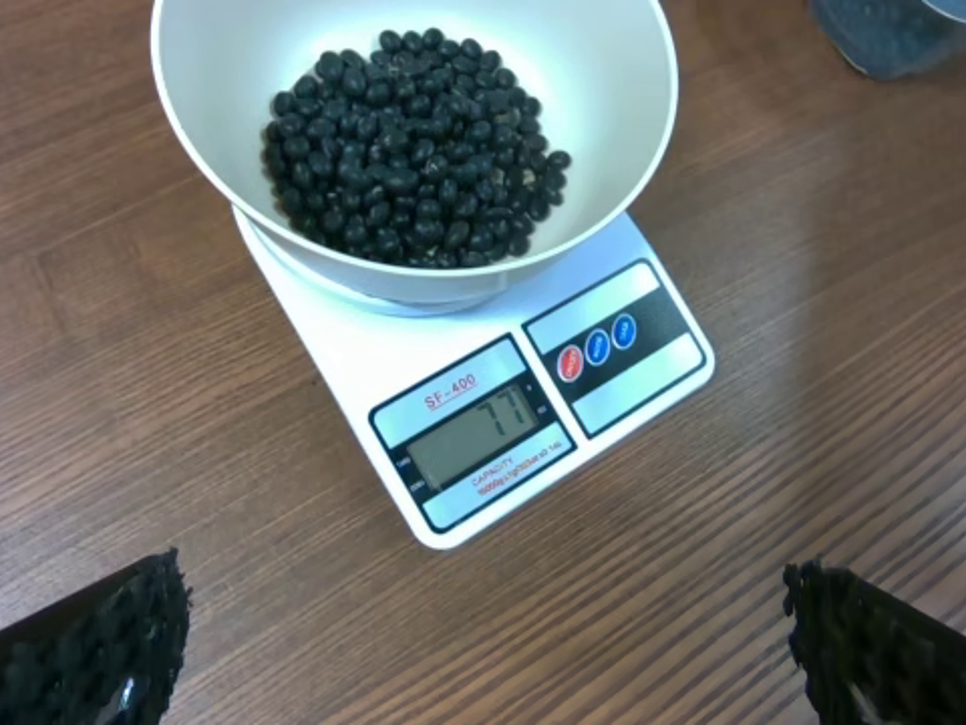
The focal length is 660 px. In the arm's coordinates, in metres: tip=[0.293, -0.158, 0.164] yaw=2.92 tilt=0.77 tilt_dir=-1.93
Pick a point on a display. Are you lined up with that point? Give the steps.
Display: at (486, 436)
Where the gripper would land if it went straight down: (444, 578)
Offset right in the image ≈ 0.014 m
Offset up in the image ≈ 0.054 m
Image right, in the arm's axes = (cos(yaw), sin(yaw)) = (cos(2.92), sin(2.92)) = (-0.976, 0.220)
Image up, in the arm's axes = (-sin(yaw), cos(yaw)) = (-0.220, -0.976)
Move = offset right × image right + offset up × image up = 0.014 × (-0.976, 0.220) + 0.054 × (-0.220, -0.976) = (-0.026, -0.050) m
Goal = tip + move = (0.293, -0.158) + (-0.026, -0.050) = (0.267, -0.208) m
Length of the move = √((-0.026)² + (-0.050)²) = 0.056 m
Lined up (within 0.02 m)? 0.056 ≥ 0.02, so no
